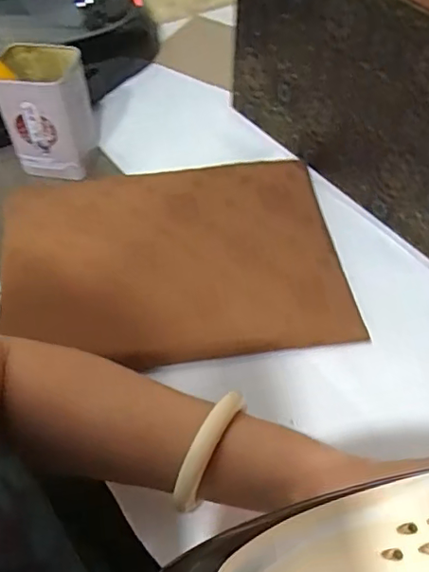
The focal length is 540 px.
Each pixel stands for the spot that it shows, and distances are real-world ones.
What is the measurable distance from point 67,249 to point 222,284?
5.69 inches

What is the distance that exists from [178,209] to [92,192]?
85 mm

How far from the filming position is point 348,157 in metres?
0.527

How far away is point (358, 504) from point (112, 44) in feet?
1.849

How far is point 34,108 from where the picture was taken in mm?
478

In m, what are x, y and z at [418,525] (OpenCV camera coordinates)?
(0.067, 0.080, 0.180)

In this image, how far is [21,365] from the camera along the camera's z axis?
33.2cm

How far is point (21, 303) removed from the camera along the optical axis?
1.512 ft

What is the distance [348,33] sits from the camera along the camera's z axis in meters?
0.461

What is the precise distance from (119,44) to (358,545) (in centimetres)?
57.5

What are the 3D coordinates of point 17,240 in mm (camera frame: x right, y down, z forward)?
(-185, -42, 497)

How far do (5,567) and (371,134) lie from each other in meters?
0.438

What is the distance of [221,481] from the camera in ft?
0.944

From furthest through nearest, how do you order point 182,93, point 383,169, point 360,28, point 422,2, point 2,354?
1. point 182,93
2. point 383,169
3. point 360,28
4. point 422,2
5. point 2,354

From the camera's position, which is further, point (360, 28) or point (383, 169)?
point (383, 169)

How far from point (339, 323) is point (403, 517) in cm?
28.9

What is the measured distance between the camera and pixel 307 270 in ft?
1.606

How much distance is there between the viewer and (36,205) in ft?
1.685

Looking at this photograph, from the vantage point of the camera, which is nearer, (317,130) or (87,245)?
(87,245)

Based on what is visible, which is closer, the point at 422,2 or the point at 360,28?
the point at 422,2

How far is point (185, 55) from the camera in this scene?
27.50 inches

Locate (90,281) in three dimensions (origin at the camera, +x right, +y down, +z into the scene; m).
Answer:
(-0.110, -0.003, 0.469)

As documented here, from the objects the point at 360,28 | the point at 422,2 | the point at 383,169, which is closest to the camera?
the point at 422,2
